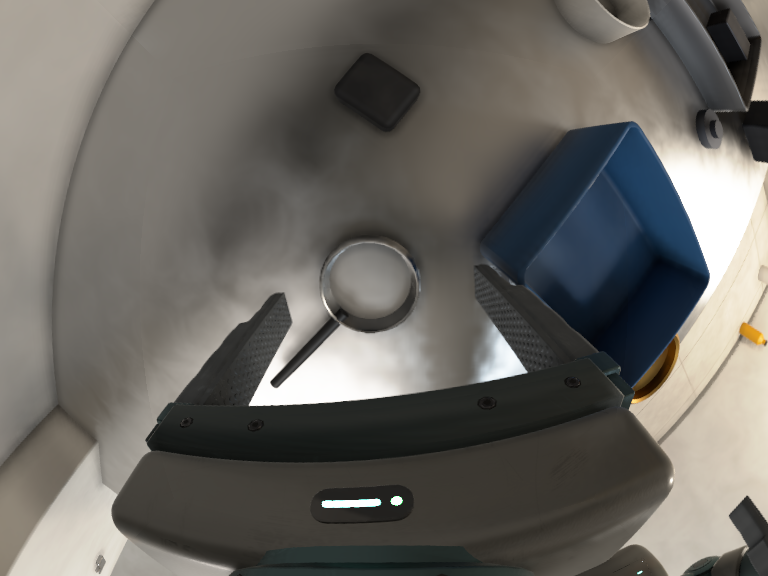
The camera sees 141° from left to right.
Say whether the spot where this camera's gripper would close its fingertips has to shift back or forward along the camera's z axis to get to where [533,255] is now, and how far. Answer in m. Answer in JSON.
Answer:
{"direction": "back", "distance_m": 0.045}

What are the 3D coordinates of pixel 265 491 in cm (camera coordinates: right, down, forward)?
(-2.4, 4.1, 5.0)

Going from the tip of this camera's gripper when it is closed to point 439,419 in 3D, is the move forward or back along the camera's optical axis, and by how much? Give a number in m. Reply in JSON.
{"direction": "back", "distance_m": 0.142}

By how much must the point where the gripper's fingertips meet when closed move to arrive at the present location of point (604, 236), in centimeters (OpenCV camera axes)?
(20.7, -5.2, 2.7)

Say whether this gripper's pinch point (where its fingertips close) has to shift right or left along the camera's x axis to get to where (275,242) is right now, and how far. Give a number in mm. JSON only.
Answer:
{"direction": "left", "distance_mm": 85}

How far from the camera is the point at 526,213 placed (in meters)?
0.20

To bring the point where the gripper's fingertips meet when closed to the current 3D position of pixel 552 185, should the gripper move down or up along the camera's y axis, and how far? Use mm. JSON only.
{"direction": "up", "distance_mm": 75}

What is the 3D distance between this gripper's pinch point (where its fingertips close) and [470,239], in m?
0.09

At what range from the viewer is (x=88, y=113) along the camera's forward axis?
0.584 ft

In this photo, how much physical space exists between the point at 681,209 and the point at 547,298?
145mm

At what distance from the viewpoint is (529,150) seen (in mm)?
215

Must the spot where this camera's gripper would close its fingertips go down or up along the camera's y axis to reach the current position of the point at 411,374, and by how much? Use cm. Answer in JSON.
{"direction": "down", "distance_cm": 7.7}

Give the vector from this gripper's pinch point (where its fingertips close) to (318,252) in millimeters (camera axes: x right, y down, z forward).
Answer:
(-50, -33, 35)

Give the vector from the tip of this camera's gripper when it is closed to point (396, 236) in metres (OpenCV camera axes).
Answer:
(0.012, -0.045, 0.031)

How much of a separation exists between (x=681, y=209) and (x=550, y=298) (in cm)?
14.3

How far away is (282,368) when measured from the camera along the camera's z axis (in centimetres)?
26.0

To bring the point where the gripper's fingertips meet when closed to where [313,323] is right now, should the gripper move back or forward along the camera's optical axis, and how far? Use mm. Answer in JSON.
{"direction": "forward", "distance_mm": 57}

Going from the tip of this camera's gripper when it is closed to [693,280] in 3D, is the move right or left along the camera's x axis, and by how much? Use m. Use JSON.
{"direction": "right", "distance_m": 0.293}

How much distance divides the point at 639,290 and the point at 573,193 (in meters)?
0.19

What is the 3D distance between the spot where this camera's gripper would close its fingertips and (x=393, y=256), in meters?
0.05
